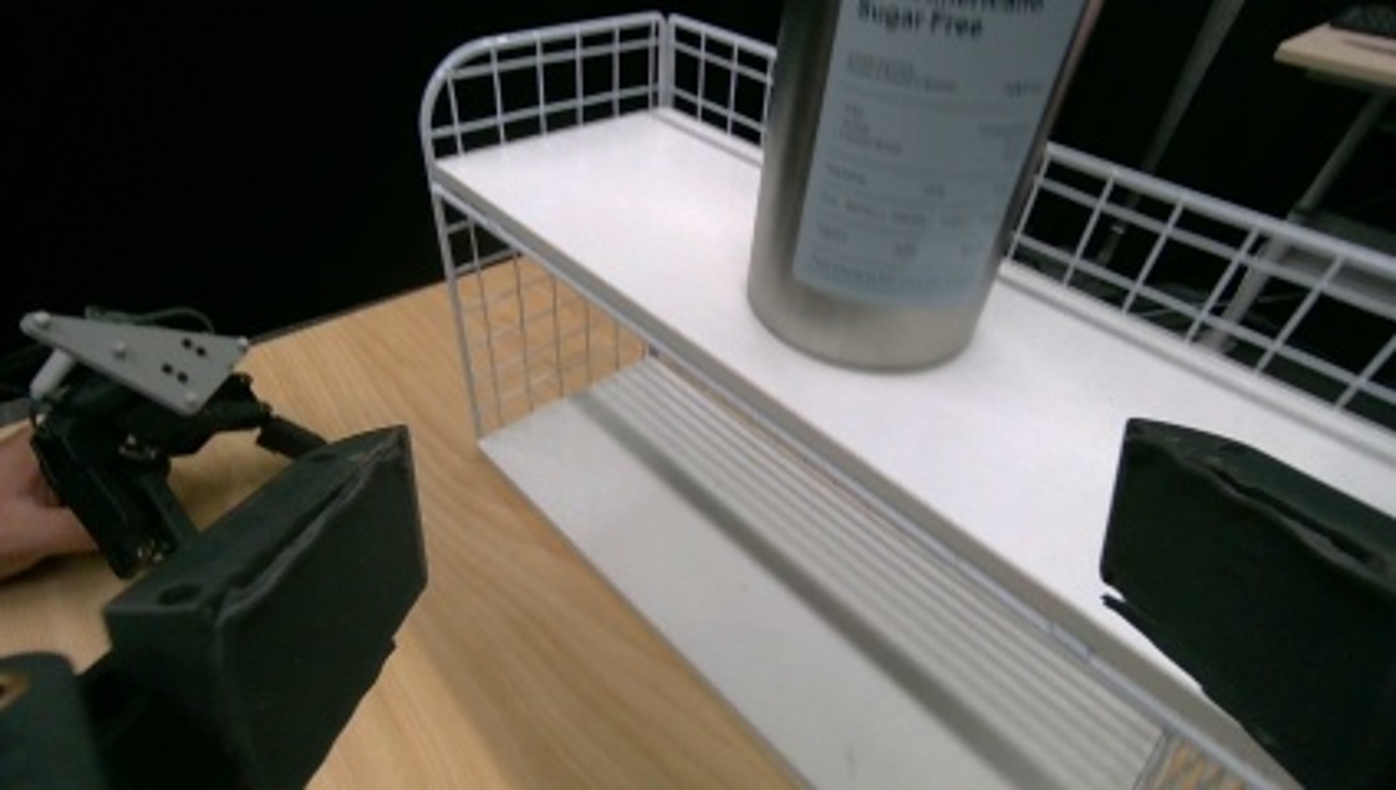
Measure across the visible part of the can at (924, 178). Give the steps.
True size ≈ 8.2 cm
Opposite edges: (764, 160), (1029, 191)
Apparent size = √((1029 - 764)² + (191 - 160)²) = 267 px
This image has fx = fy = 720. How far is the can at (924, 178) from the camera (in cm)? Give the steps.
Distance = focal length × true size / apparent size = 720 × 8.2 / 267 = 22.1 cm
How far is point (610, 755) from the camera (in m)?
0.335
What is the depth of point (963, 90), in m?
0.187
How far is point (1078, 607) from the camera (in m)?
0.182
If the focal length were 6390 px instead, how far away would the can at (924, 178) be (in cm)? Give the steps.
Distance = focal length × true size / apparent size = 6390 × 8.2 / 267 = 196.2 cm
